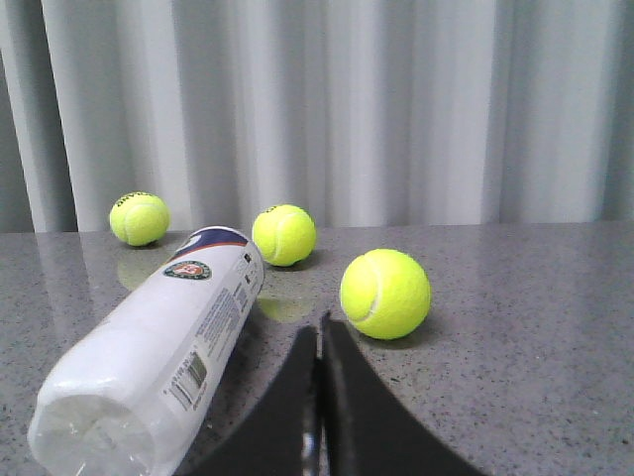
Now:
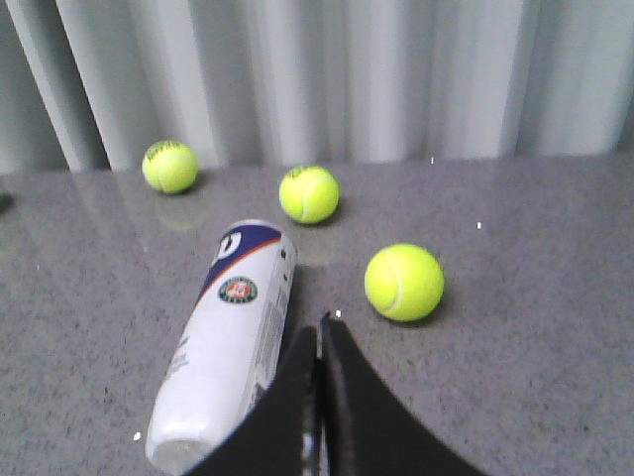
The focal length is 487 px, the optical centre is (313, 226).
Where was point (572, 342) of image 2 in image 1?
[587, 361]
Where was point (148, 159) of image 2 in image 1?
[116, 206]
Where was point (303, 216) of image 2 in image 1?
[276, 253]
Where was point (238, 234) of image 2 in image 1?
[198, 236]
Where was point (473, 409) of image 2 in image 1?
[475, 423]
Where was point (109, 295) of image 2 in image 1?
[41, 322]
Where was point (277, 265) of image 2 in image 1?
[239, 263]
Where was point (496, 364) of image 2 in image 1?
[500, 381]
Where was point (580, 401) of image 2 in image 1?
[609, 414]
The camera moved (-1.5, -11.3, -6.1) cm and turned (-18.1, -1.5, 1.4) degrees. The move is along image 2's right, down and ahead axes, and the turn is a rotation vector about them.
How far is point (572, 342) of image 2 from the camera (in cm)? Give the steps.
In image 1: (587, 361)
Lens distortion: small
Without the rotation = (587, 361) rotated by (18.1, 1.5, -1.4) degrees = (596, 198)
Disparity in y = 198 - 342 = -144 px
Pixels from centre = 198 - 226 = -28 px
Depth = (focal length · move down - pixels from centre · move ahead) / disparity = (487 · (-11.3) - (-28) · (-6.1)) / (-144) = (-5503.1 - 170.8) / (-144) = -5673.9 / (-144) = 39.4 cm
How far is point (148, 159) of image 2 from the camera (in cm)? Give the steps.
In image 1: (116, 206)
Lens distortion: small
Without the rotation = (116, 206) rotated by (18.1, 1.5, -1.4) degrees = (116, 51)
Disparity in y = 51 - 159 = -108 px
Pixels from centre = 51 - 226 = -175 px
Depth = (focal length · move down - pixels from centre · move ahead) / disparity = (487 · (-11.3) - (-175) · (-6.1)) / (-108) = (-5503.1 - 1067.5) / (-108) = -6570.6 / (-108) = 60.8 cm
